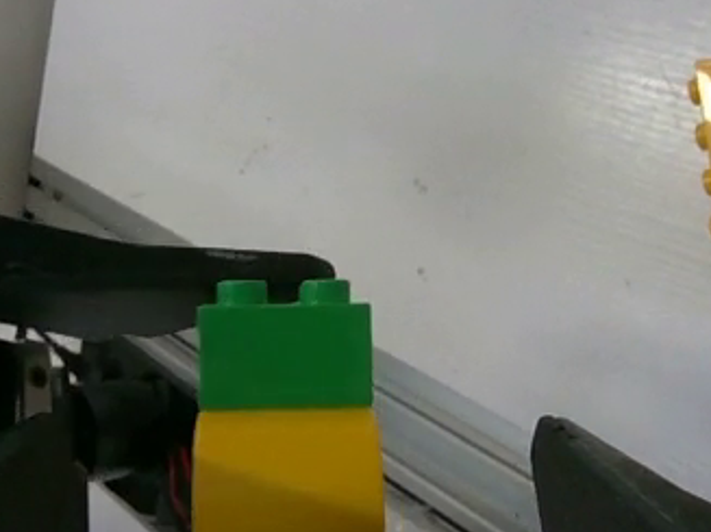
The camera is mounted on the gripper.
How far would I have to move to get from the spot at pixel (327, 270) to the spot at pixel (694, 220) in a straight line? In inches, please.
7.5 inches

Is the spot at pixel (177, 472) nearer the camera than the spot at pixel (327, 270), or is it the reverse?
The spot at pixel (327, 270)

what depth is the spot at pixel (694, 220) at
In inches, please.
12.7 inches

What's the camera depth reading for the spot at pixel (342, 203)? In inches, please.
17.6 inches

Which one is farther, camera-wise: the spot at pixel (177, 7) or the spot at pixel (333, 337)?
The spot at pixel (177, 7)

